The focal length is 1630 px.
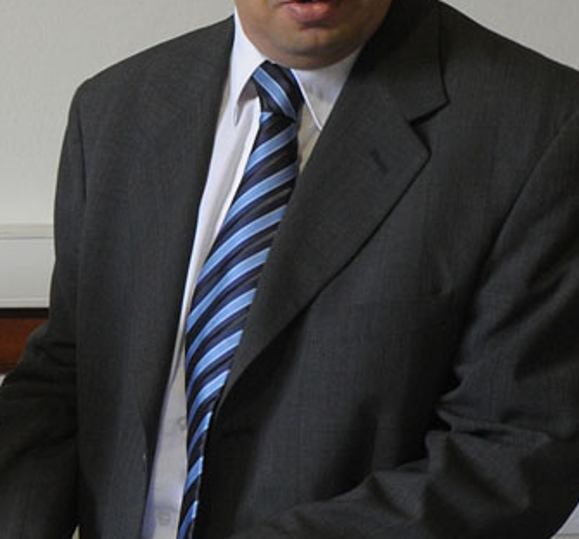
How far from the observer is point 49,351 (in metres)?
1.72

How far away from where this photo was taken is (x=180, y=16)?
245 centimetres

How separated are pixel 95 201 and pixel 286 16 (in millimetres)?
304

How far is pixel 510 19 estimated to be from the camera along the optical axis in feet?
8.05

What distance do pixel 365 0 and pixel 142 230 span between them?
0.32 m

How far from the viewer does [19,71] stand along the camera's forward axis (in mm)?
2438

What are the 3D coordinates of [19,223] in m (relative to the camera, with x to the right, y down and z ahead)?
(-0.40, -0.07, 2.46)

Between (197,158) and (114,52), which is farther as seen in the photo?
(114,52)

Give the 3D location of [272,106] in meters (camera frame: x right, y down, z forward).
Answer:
(-0.02, -0.16, 1.57)

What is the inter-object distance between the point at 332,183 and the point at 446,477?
11.5 inches

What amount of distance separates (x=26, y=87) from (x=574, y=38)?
0.82 meters

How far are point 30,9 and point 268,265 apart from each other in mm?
1083

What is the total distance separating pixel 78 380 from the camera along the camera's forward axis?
1.64 m

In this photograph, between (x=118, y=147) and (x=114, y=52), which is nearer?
(x=118, y=147)

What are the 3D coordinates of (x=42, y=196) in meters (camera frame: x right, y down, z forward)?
(-0.37, -0.11, 2.46)

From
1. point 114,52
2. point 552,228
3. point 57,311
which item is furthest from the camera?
point 114,52

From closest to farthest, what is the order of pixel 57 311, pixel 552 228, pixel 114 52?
pixel 552 228
pixel 57 311
pixel 114 52

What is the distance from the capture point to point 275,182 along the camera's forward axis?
1.54 metres

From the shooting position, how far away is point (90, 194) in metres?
1.64

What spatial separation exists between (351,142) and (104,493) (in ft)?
1.35

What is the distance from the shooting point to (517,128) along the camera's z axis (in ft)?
4.85

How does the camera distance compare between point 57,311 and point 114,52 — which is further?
point 114,52

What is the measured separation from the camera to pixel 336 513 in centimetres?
139
